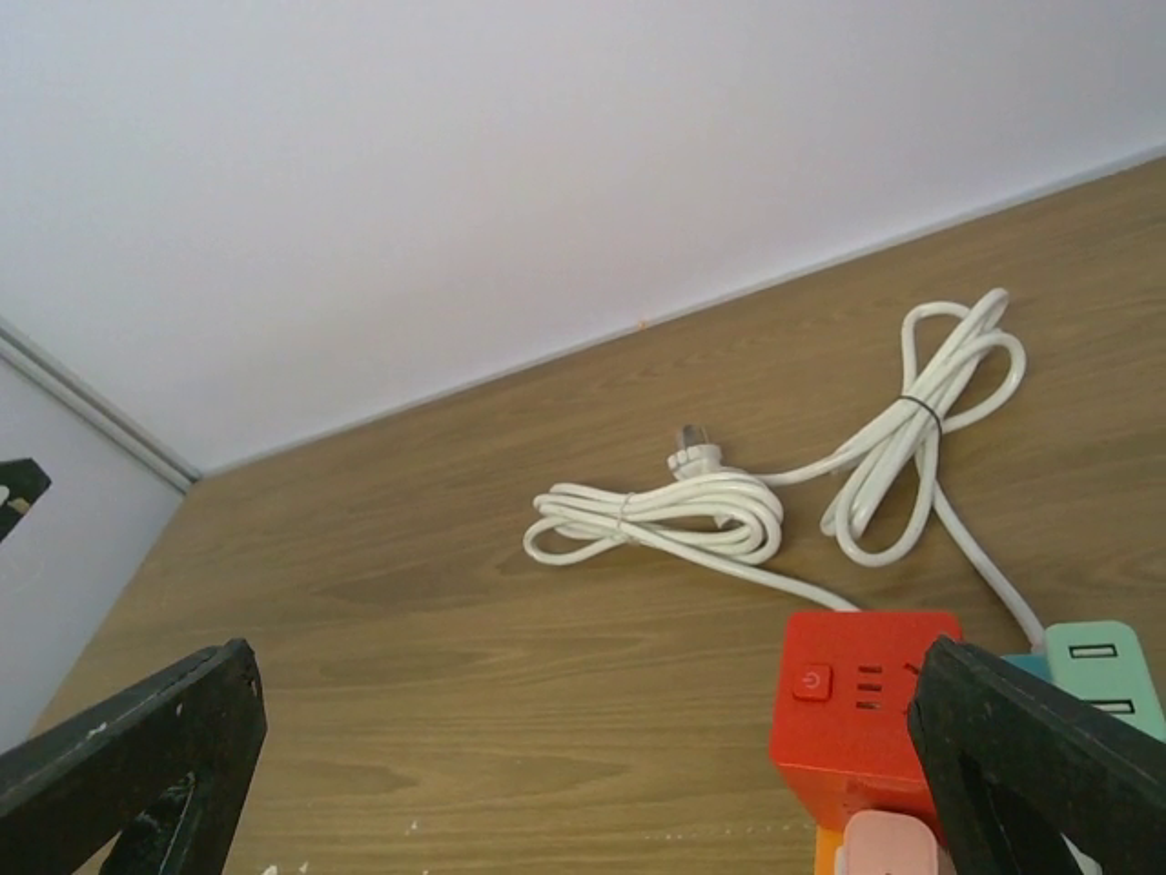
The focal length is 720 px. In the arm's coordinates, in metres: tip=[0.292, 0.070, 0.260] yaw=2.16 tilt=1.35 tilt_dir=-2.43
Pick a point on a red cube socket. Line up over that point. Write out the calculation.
Red cube socket: at (840, 742)
Where the gripper would land: below the picture
Gap right in the picture ≈ 0.006 m
Gap up in the picture ≈ 0.058 m
Picture right, in the arm's axes = (cos(yaw), sin(yaw)) = (cos(2.16), sin(2.16)) = (-0.556, 0.831)
Picture up, in the arm's axes = (-sin(yaw), cos(yaw)) = (-0.831, -0.556)
Move = gap right · picture right + gap up · picture up = 0.006 · (-0.556, 0.831) + 0.058 · (-0.831, -0.556) = (-0.052, -0.027) m
Goal = tip + move = (0.292, 0.070) + (-0.052, -0.027) = (0.240, 0.043) m
Distance to move = √((-0.052)² + (-0.027)²) = 0.059 m
Lined up before moving (within 0.02 m)? 0.059 ≥ 0.02, so no
